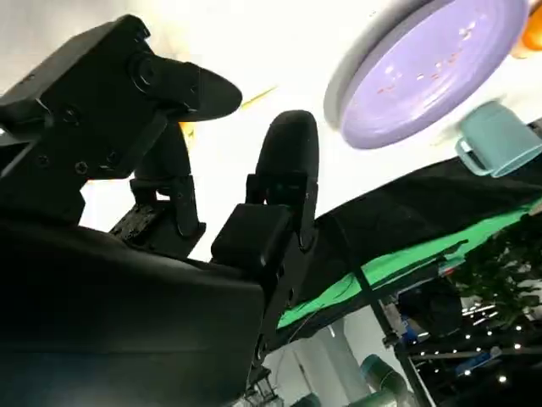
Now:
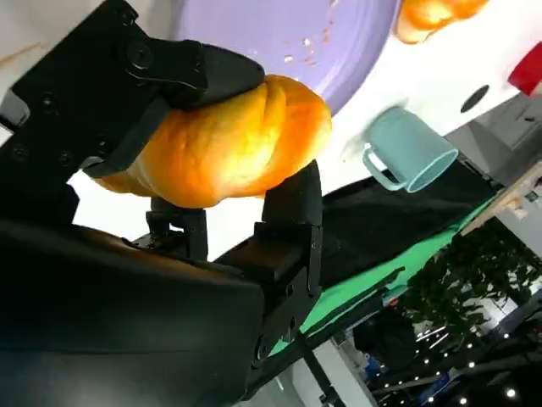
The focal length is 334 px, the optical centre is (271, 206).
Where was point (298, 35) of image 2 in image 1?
[432, 61]
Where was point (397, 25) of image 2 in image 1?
[512, 44]
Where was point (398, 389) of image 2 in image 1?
[434, 358]
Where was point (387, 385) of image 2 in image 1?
[423, 353]
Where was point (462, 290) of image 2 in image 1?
[519, 270]
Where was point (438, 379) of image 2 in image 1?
[478, 355]
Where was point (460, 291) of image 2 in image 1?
[516, 271]
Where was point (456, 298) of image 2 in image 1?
[510, 278]
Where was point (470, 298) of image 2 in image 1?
[527, 280]
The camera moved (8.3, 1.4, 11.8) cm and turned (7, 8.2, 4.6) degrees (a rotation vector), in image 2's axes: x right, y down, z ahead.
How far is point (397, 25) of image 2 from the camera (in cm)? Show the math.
Same point in image 1: (512, 44)
Lens distortion: small
With the camera's turn undone = (512, 44) rotated by (-7, -8.2, -4.6) degrees = (426, 88)
Parallax in y = 88 - 25 = 63 px
Pixels from centre = 88 - 206 = -118 px
Depth = (focal length * move down - pixels from centre * move ahead) / parallax = (334 * 1.4 - (-118) * 11.8) / 63 = (467.6 - (-1392.4)) / 63 = 1860 / 63 = 29.5 cm
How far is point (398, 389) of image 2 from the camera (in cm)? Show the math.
Same point in image 1: (434, 358)
Lens distortion: small
With the camera's turn undone = (434, 358) rotated by (-7, -8.2, -4.6) degrees = (399, 387)
Parallax in y = 387 - 389 = -2 px, too small to triangulate
Depth by eye: about 513.7 cm
